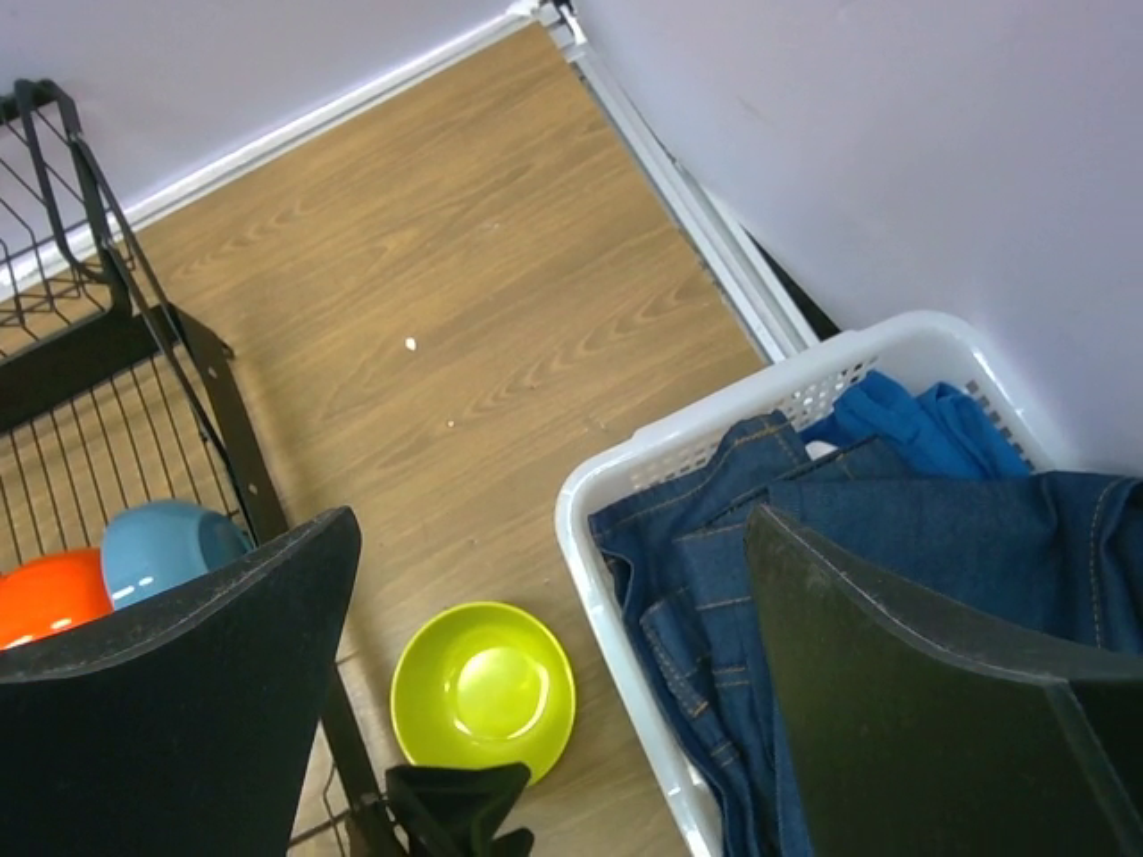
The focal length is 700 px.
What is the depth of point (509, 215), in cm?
56.2
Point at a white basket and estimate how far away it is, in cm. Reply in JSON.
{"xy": [922, 349], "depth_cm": 39.9}
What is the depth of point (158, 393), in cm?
55.7
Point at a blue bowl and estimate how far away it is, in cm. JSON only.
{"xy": [161, 545], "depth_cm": 40.6}
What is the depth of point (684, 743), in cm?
35.2
